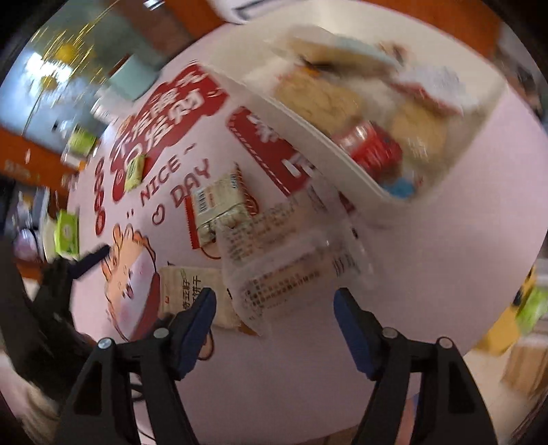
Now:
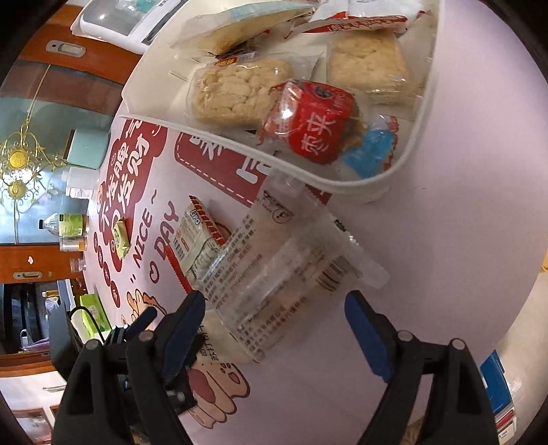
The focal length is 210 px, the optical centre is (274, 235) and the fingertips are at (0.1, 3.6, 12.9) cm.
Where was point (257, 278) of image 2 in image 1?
[284, 246]
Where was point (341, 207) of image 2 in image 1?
[358, 222]
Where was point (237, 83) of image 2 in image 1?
[321, 96]
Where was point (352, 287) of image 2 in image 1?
[347, 282]
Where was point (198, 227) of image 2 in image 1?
[233, 190]
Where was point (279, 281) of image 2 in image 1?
[303, 253]
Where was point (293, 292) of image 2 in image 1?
[310, 265]
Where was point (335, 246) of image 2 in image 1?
[348, 246]
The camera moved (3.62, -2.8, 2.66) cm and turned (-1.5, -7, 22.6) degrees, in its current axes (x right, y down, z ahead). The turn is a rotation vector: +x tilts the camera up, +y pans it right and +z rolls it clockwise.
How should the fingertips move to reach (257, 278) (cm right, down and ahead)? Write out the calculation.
Match in image 1: (284, 246)
Lens distortion: small
Corrected for the turn = (284, 246) rotated by (1.5, 7, -22.6) degrees = (312, 231)
Shift in x = 312 − 257 = 55 px
Pixels from centre = 312 − 274 = 38 px
Depth = (focal length × move right − pixels from centre × move ahead) / shift = (210 × 3.62 − 38 × 2.66) / 55 = (760.2 − 101.08) / 55 = 659.12 / 55 = 12.0 cm
Right of the camera = (x − centre x) × depth / focal length = (257 − 274) × 12.0 / 210 = -1.0 cm
Down from the camera = (y − centre y) × depth / focal length = (278 − 235) × 12.0 / 210 = 2.5 cm
From the fingertips = (right, down, depth) − fingertips = (-1.0, 2.5, 12.0) − (0.1, 3.6, 12.9) = (-1.1, -1.1, -0.9) cm
Between the fingers? maybe
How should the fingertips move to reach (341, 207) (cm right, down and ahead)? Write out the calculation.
Match in image 1: (358, 222)
Lens distortion: small
Corrected for the turn = (358, 222) rotated by (1.5, 7, -22.6) degrees = (376, 177)
Shift in x = 376 − 341 = 35 px
Pixels from centre = 376 − 274 = 102 px
Depth = (focal length × move right − pixels from centre × move ahead) / shift = (210 × 3.62 − 102 × 2.66) / 35 = (760.2 − 271.32) / 35 = 488.88 / 35 = 14.0 cm
Right of the camera ≈ 4.7 cm
Down from the camera ≈ -1.9 cm
From the fingertips = (right, down, depth) − fingertips = (4.7, -1.9, 14.0) − (0.1, 3.6, 12.9) = (4.6, -5.5, 1.1) cm
Between the fingers? no
